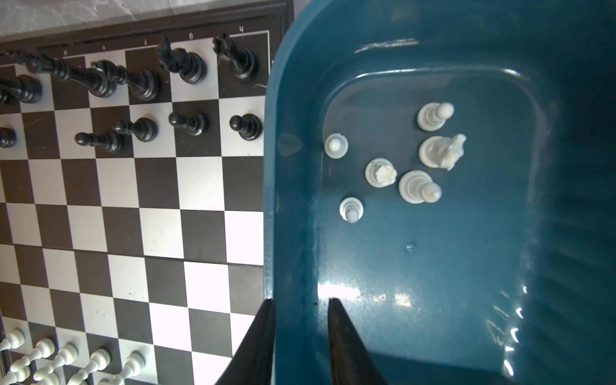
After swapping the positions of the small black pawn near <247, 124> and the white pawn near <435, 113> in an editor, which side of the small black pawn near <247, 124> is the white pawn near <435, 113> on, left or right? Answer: Left.
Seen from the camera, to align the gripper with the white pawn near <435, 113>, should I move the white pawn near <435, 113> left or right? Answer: Left.
